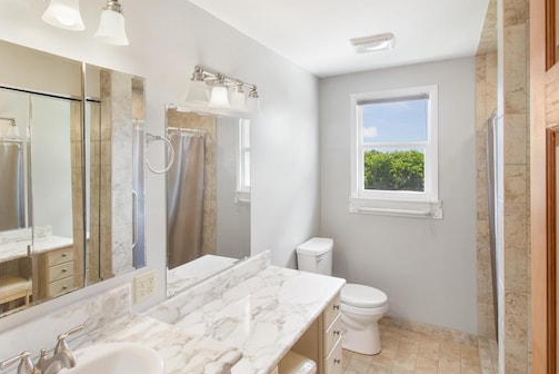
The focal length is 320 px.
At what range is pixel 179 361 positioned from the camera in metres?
1.04

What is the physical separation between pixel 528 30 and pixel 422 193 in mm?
1828

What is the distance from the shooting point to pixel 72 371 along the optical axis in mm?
972

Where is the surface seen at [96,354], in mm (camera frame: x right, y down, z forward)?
(-608, 549, 1045)

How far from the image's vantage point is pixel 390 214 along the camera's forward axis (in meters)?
3.10

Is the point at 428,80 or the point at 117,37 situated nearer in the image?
the point at 117,37

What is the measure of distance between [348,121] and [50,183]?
106 inches

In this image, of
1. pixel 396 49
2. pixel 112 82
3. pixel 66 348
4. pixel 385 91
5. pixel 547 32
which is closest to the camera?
pixel 547 32

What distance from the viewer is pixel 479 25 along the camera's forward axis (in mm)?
2098

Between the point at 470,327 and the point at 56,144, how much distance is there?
331 centimetres

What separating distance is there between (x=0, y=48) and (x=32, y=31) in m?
0.13

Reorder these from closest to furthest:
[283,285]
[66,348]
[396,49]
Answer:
[66,348] → [283,285] → [396,49]

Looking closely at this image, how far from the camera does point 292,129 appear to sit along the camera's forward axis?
279cm

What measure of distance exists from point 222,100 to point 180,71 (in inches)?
11.1

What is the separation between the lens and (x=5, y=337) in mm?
945

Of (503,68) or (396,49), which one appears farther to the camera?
(396,49)

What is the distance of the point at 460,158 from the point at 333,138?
1118 mm

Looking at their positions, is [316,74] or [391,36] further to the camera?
[316,74]

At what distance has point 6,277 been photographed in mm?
961

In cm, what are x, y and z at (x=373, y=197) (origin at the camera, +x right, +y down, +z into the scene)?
(91, 9, 320)

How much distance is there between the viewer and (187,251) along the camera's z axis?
66.4 inches

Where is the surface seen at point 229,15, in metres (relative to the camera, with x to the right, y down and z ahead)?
(-0.30, -1.02, 1.80)

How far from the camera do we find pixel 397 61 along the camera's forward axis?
285cm
